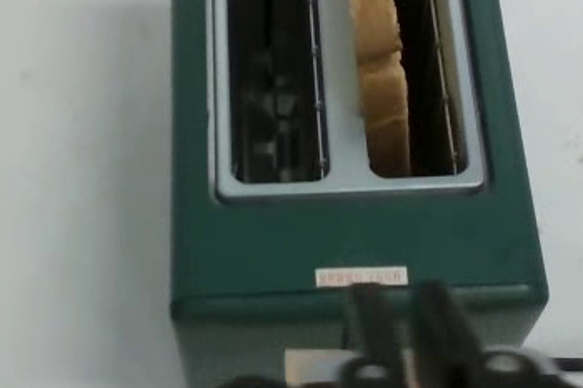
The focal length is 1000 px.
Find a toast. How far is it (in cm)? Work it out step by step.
Pixel: (377, 20)
Endpoints: (350, 11), (394, 7)
Apparent span = √((394 − 350)² + (11 − 7)²) = 44 px
True span ≈ 1.5 cm
Distance from the camera = focal length × true span / apparent span = 1000 × 1.5 / 44 = 34.1 cm
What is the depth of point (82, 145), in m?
0.545
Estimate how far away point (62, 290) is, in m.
0.509
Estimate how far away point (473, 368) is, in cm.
15.1
